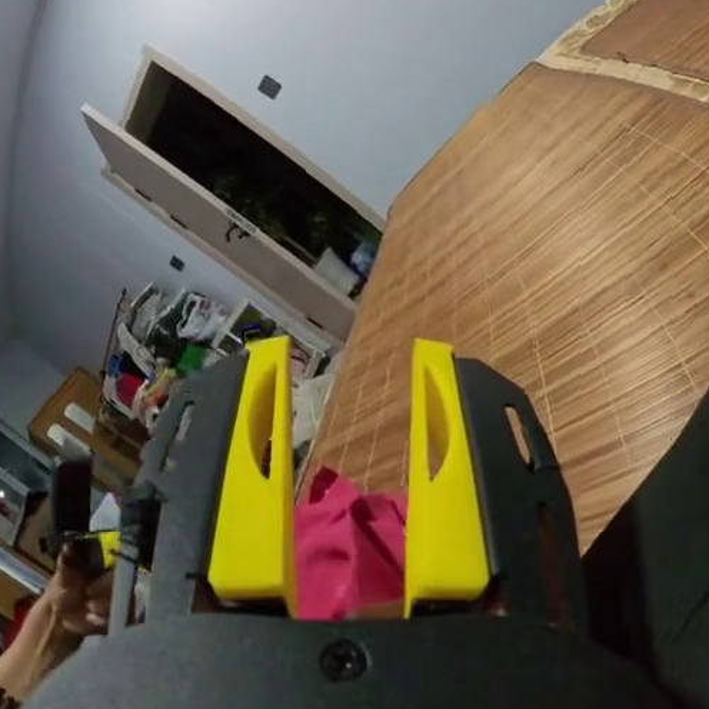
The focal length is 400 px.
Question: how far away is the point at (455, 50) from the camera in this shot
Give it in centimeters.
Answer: 177.2

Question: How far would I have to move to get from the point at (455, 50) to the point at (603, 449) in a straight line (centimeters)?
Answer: 230.7

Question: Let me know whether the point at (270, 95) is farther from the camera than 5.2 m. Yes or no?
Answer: no

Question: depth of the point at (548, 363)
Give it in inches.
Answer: 15.6

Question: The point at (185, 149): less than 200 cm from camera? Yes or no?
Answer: no

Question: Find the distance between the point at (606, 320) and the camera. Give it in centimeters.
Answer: 35.3

